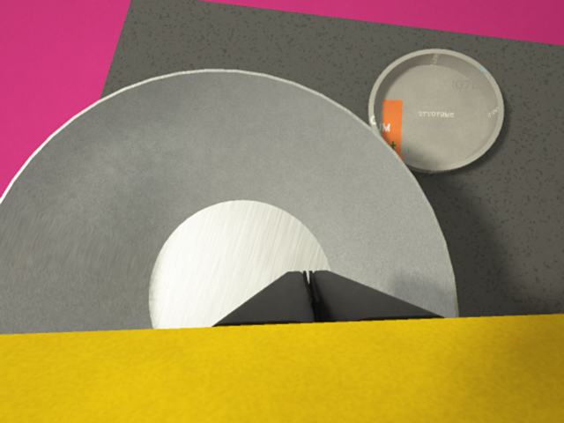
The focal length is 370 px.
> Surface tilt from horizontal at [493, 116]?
82 degrees
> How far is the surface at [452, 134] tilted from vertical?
90 degrees
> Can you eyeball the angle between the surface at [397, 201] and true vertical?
15 degrees
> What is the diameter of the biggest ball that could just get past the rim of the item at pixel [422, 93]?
7.3 centimeters
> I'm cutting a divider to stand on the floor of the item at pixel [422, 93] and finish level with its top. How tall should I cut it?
1.1 centimeters
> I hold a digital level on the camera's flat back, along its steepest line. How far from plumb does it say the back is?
78 degrees
